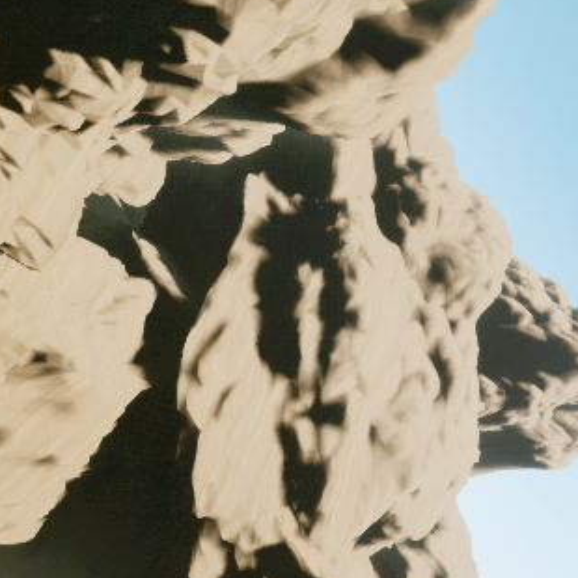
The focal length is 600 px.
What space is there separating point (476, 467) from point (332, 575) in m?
47.0

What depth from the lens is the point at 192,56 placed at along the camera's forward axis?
17830mm

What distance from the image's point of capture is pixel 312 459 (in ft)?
109

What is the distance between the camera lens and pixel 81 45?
17365mm

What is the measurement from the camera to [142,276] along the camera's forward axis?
32707 millimetres

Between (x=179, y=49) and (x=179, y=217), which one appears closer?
(x=179, y=49)

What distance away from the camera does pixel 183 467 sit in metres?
28.1

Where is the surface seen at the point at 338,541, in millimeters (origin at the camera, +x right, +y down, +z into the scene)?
(2768, 14028, 31526)

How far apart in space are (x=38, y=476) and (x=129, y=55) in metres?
16.4

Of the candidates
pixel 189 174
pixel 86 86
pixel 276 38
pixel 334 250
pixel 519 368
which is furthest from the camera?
pixel 519 368

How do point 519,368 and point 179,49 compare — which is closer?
point 179,49

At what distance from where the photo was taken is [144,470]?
29.3 meters

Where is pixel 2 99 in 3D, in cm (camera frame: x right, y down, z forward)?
(-800, -512, 1707)

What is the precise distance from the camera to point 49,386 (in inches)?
827

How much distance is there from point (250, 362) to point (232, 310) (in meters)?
3.07

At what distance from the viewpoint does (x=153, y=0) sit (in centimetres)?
1742

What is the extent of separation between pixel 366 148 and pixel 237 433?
79.0 feet

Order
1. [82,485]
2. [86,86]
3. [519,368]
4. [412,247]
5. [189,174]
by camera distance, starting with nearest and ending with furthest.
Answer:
1. [86,86]
2. [82,485]
3. [189,174]
4. [412,247]
5. [519,368]

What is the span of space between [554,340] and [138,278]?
139 feet

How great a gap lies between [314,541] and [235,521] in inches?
195

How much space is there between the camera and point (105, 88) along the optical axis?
17.8 m

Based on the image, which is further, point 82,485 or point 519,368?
point 519,368

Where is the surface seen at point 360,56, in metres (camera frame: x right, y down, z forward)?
(2.52, -8.42, 25.18)
